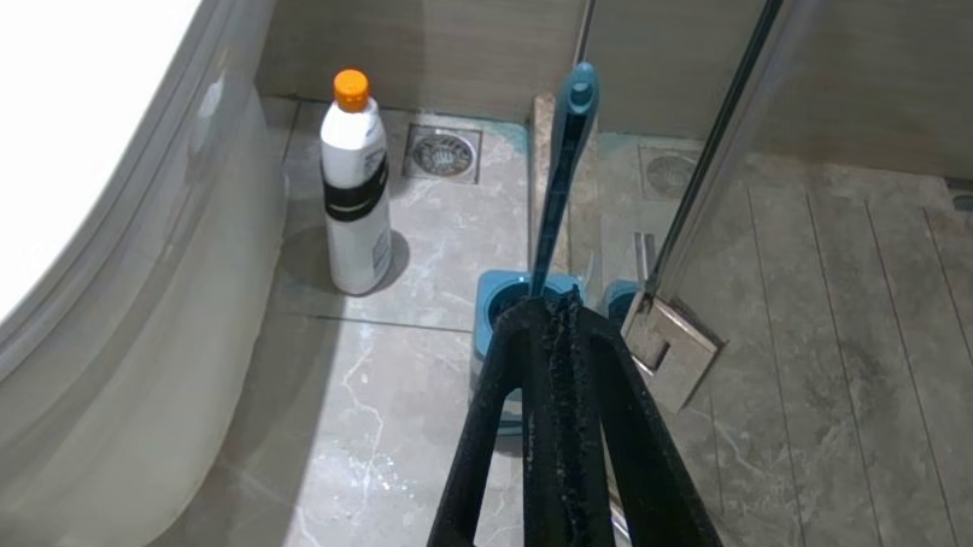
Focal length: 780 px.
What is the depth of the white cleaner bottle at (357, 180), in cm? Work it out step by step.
Real span ≈ 7.3 cm
Edges: (322, 183), (390, 178)
Span in pixels = sqrt((390 - 322)^2 + (183 - 178)^2) = 68 px
Depth = focal length * real span / span in pixels = 780 * 7.3 / 68 = 83.7 cm
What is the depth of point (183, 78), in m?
0.49
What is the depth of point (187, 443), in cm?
75.0
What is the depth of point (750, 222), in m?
0.44
